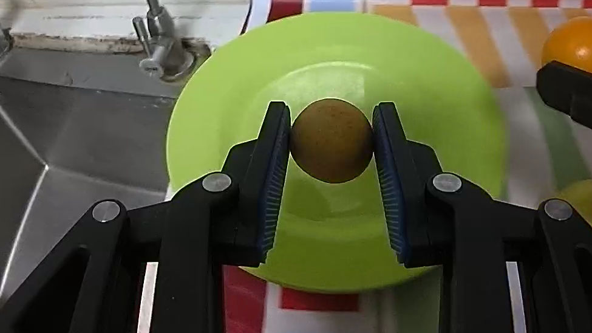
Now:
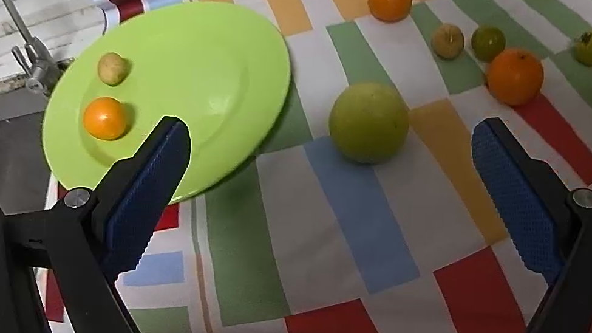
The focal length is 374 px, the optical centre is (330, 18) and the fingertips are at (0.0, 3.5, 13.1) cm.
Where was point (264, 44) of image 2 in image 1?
[464, 90]
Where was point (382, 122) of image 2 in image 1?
out of view
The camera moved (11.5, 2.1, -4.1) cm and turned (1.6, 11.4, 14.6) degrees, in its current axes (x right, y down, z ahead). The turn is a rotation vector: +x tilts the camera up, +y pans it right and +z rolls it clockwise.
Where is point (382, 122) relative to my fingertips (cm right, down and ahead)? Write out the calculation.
In image 1: out of view, so can't triangulate
Depth ≈ 20.5 cm
Right of the camera ≈ 2.9 cm
Down from the camera ≈ 5.9 cm
From the fingertips = (right, down, depth) − fingertips = (2.9, 5.9, 20.5) − (0.0, 3.5, 13.1) = (2.9, 2.4, 7.4) cm
Would closing now pinch that exact spot? no
